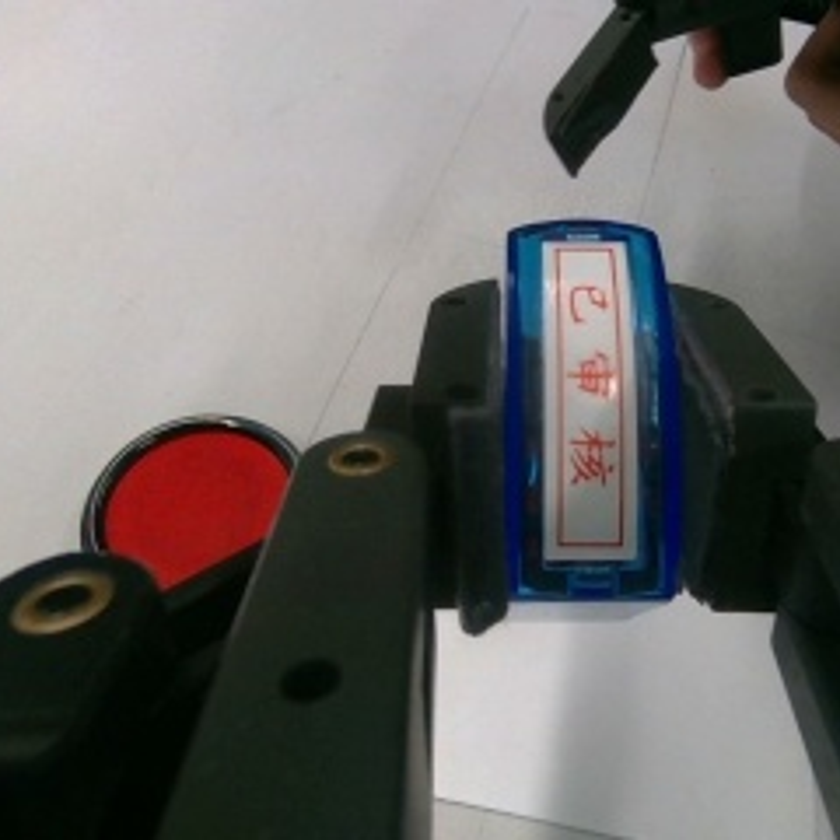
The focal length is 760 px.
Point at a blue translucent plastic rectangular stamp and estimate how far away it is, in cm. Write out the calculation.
Location: (589, 327)
Edges: (591, 222), (591, 600)
Size in pixels = 600 − 222 = 378 px
True size ≈ 5.4 cm
Depth = focal length × true size ÷ size in pixels = 760 × 5.4 ÷ 378 = 10.9 cm
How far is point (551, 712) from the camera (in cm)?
22.6
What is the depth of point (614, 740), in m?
0.224
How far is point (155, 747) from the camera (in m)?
0.062
